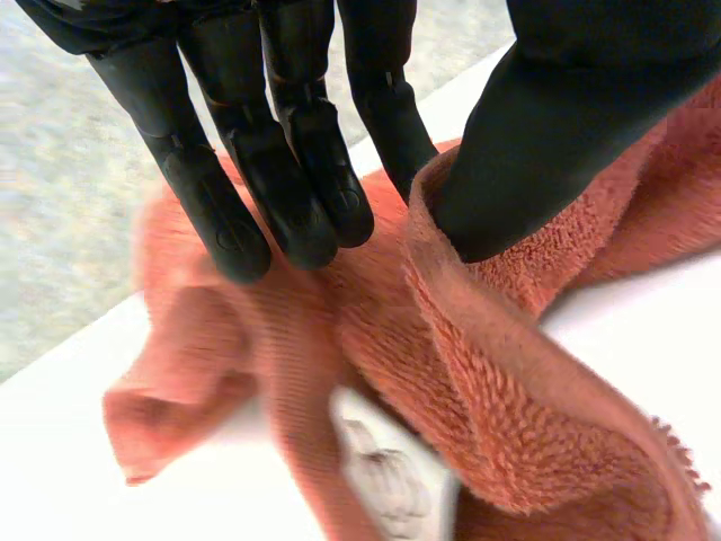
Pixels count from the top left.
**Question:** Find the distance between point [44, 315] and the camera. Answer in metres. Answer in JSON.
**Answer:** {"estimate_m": 0.578}

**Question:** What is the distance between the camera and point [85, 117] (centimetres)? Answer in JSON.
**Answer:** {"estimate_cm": 54.8}

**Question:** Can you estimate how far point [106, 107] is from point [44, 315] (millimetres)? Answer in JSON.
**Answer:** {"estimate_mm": 282}

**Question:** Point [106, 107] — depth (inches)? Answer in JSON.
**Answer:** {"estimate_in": 21.8}

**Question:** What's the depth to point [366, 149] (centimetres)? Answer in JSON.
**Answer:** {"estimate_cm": 61.8}

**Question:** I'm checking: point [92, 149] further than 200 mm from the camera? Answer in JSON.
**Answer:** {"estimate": true}

